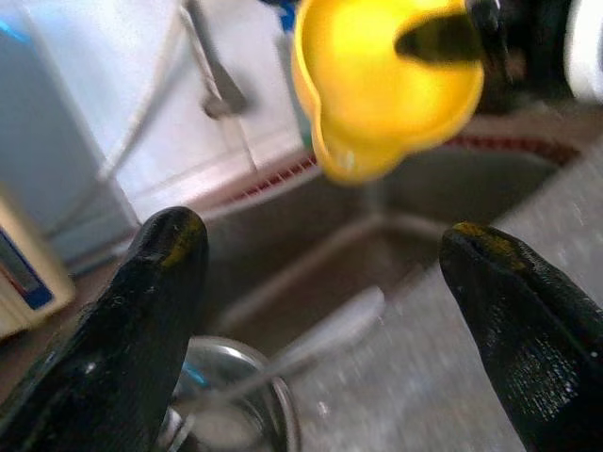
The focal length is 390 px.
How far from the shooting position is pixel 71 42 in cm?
43.7

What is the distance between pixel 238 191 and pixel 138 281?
485 mm

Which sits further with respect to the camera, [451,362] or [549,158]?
[549,158]

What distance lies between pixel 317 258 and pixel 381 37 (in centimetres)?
41.2

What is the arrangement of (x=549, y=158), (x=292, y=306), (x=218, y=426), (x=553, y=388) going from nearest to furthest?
(x=553, y=388) < (x=218, y=426) < (x=549, y=158) < (x=292, y=306)

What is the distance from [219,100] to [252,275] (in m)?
0.24

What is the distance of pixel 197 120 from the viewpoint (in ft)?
1.77

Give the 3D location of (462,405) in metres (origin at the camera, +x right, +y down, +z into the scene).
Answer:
(0.068, 0.078, 0.163)

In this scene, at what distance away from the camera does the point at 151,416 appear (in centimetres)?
6.9

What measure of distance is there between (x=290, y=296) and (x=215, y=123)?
0.28m

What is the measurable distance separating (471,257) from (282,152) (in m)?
0.57

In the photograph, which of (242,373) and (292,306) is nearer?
(242,373)

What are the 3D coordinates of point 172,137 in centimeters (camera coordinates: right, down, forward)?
(-18.4, -12.2, 52.4)

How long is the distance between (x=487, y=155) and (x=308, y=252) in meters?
0.28

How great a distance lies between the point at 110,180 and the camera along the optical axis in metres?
0.49

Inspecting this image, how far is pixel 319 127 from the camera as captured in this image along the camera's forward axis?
0.19 m

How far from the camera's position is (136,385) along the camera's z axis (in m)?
0.06

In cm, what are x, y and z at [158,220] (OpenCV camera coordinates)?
(-3.5, -0.1, 9.1)

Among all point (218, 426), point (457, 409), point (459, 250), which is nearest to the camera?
point (459, 250)

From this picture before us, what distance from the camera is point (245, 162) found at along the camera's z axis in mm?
602

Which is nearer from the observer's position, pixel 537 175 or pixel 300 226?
pixel 537 175

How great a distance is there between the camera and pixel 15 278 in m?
0.31

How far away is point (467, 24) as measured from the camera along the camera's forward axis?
0.18 meters
